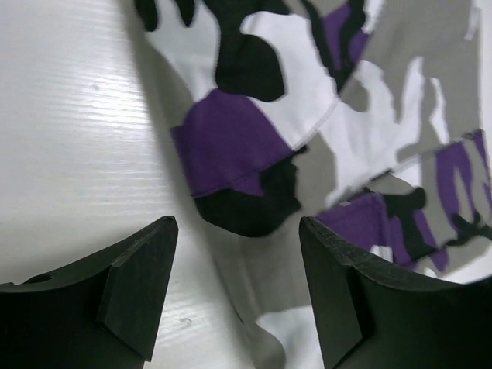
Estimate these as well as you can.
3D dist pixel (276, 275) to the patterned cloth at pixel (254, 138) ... 7.7cm
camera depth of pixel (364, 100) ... 19.6cm
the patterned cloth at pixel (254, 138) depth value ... 16.2cm
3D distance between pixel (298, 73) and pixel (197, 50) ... 5.6cm
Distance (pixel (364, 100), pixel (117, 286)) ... 17.9cm
